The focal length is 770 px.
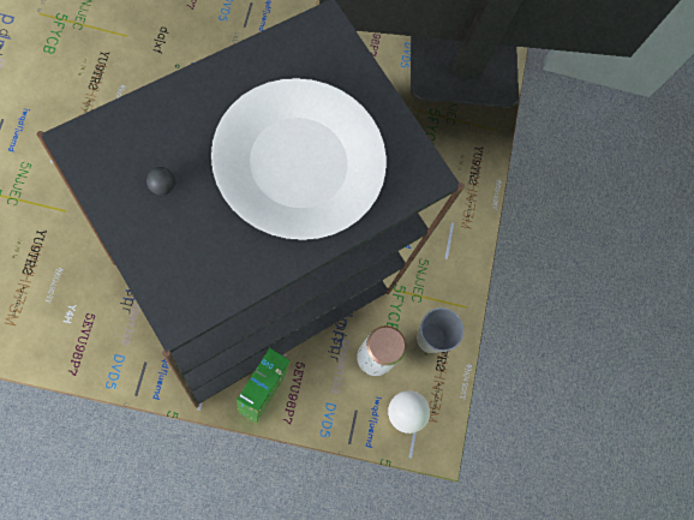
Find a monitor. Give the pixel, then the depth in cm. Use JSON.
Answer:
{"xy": [503, 22], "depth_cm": 135.2}

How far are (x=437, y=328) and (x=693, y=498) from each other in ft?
4.346

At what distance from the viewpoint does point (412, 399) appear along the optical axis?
4.184ft

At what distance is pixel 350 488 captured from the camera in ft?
6.934

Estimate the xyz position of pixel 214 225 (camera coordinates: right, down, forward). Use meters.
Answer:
(-0.149, -0.039, 0.861)

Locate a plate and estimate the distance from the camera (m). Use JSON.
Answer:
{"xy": [298, 159], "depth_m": 0.893}

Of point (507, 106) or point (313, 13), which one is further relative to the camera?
point (507, 106)

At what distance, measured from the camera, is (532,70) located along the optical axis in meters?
2.581

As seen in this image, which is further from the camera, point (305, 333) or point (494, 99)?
point (494, 99)

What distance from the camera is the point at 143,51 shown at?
1.475m

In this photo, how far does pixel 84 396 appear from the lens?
1277 mm

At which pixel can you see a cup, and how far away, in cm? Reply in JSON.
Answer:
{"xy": [440, 330], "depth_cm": 138.1}

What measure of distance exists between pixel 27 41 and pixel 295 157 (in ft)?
2.725

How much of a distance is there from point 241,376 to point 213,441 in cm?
87.5

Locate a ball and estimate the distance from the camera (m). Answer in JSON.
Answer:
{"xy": [408, 412], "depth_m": 1.265}

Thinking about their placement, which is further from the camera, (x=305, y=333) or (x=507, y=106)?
(x=507, y=106)

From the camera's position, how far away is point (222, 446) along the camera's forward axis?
2105 millimetres

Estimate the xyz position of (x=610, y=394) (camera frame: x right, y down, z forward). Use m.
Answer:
(0.789, 0.403, 2.284)

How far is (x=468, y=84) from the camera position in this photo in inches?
60.23

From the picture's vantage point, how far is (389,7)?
1.366 meters

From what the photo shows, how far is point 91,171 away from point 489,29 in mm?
807
